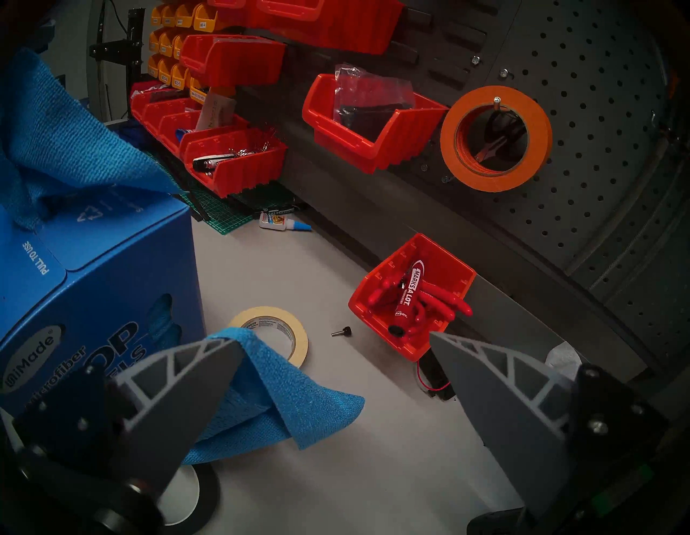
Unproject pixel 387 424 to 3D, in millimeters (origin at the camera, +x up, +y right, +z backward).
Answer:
(-215, 64, -338)

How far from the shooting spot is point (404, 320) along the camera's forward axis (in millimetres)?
285

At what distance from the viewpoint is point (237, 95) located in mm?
541

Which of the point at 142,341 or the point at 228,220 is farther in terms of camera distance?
the point at 228,220

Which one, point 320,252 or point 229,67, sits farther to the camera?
point 320,252

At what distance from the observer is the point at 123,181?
144 millimetres

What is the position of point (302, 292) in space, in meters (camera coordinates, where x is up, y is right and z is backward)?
(-0.048, -0.067, -0.457)

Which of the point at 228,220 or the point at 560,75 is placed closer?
the point at 560,75

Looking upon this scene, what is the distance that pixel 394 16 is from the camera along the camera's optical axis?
0.933ft

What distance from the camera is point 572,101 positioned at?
0.750 ft

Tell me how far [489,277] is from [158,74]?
942 mm

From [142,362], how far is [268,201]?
567 millimetres

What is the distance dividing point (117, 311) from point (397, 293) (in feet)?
0.964

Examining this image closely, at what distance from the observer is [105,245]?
0.136m

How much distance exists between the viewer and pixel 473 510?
0.274 m

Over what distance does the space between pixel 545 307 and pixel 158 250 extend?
18.28 inches

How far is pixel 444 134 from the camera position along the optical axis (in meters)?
0.293

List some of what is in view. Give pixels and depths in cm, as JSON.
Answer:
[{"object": "beige tape roll", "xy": [268, 332], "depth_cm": 38.5}]
